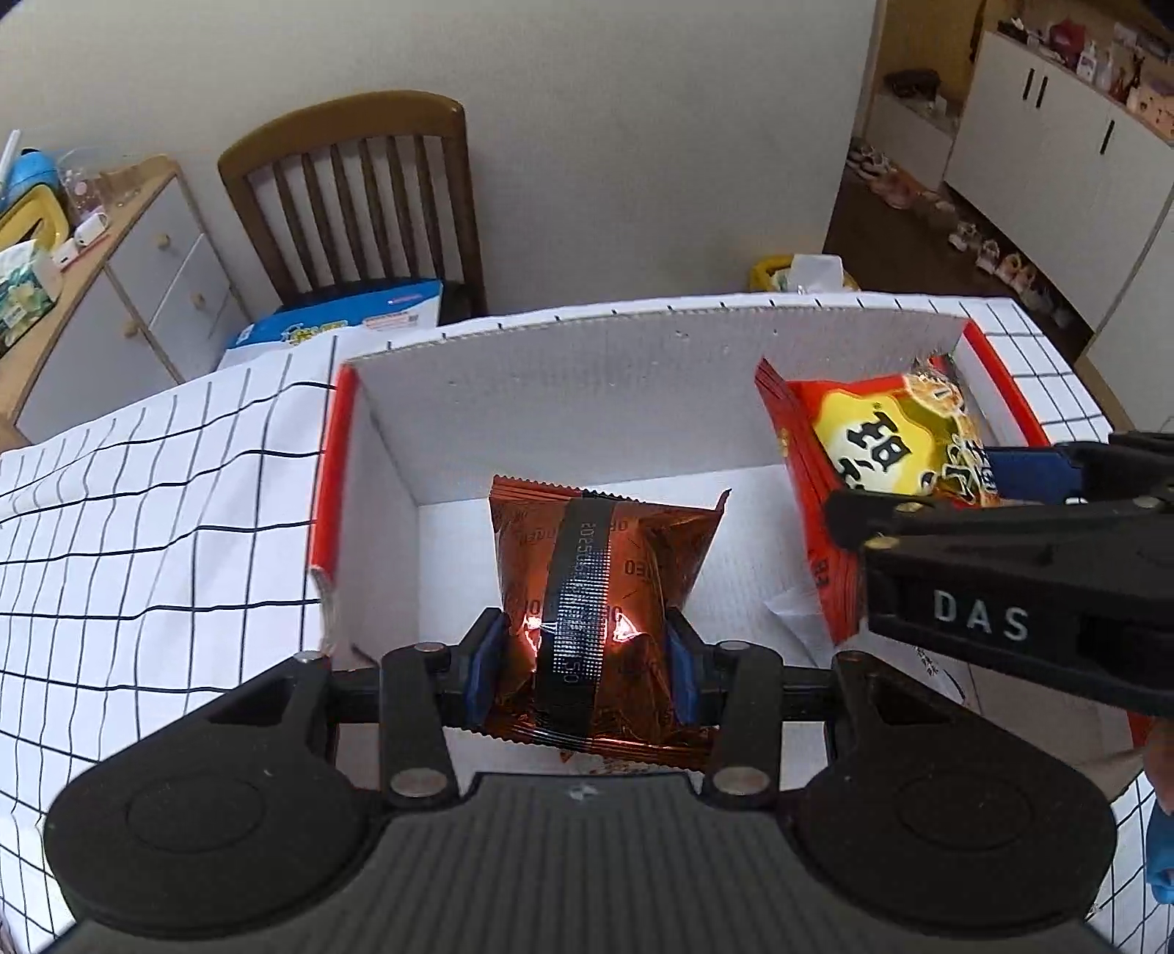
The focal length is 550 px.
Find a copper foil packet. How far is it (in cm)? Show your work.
Location: (595, 558)
Endpoints: (592, 751), (607, 495)
Size in the image = sqrt((607 - 592)^2 + (751 - 495)^2) = 256 px
Real size: about 6.5 cm
Depth = focal length * real size / size in the image = 550 * 6.5 / 256 = 14.0 cm
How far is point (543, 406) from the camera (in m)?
0.228
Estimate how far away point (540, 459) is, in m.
0.257
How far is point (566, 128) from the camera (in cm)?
79.7
